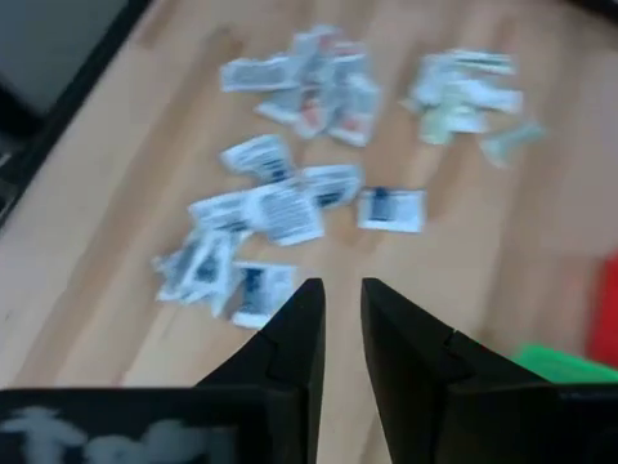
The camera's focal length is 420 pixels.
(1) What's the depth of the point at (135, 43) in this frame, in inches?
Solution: 14.4 in
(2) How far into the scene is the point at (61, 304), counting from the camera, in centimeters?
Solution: 30.9 cm
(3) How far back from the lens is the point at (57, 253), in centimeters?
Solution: 31.8 cm
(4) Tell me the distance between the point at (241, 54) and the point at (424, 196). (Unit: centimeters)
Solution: 20.4 cm
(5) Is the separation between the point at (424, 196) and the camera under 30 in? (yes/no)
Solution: yes
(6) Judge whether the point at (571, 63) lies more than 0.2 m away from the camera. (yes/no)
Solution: yes
